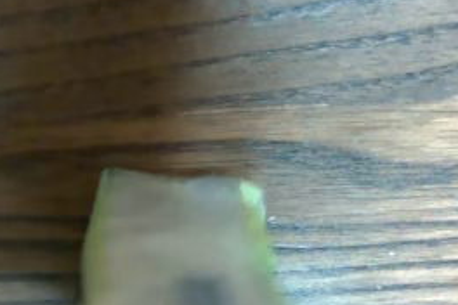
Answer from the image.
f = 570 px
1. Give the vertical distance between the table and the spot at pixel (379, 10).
Its height is 0.000 m.
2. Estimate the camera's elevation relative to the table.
It's 0.091 m up.
